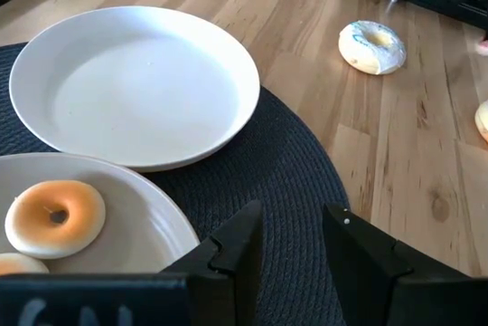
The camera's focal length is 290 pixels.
Do you know how far the fingertips are from the pale glazed donut located at (46, 239), in mm? No need to be exact.
148
How far ahead of the fingertips is the small yellow donut located at (2, 263), measured along the gripper's pointing direction, in mm? No need to be exact.
29
Q: lateral offset of the small yellow donut located at (2, 263) from the end effector's fingertips. (Unit: mm) No need to be exact.
152 to the left
In the picture from the camera on the wrist, what's the up/down difference between the small yellow donut located at (2, 263) and the gripper's direction line, in mm? No need to be exact.
45 down
